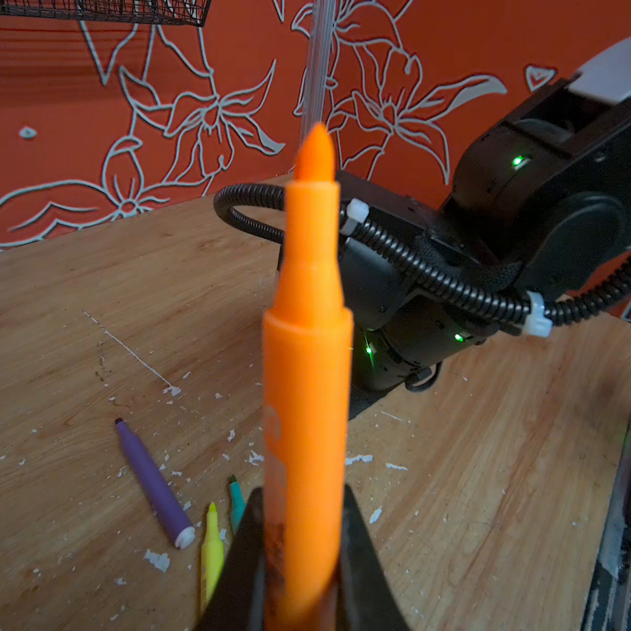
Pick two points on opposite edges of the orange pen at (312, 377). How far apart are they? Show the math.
Physical size ~ 1.5 cm
Edges: (263, 377), (349, 377)
Apparent size = 349 - 263 = 86 px
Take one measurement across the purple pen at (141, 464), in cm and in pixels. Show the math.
Physical size ~ 11.9 cm
Edges: (116, 419), (188, 545)
Apparent size = sqrt((188 - 116)**2 + (545 - 419)**2) = 145 px
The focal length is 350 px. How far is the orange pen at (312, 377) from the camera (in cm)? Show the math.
Depth = focal length * physical size / apparent size = 350 * 1.5 / 86 = 6.1 cm
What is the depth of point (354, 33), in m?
0.74
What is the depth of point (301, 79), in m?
0.78
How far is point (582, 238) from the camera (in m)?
0.16
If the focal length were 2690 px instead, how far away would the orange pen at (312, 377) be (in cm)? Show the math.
Depth = focal length * physical size / apparent size = 2690 * 1.5 / 86 = 46.9 cm
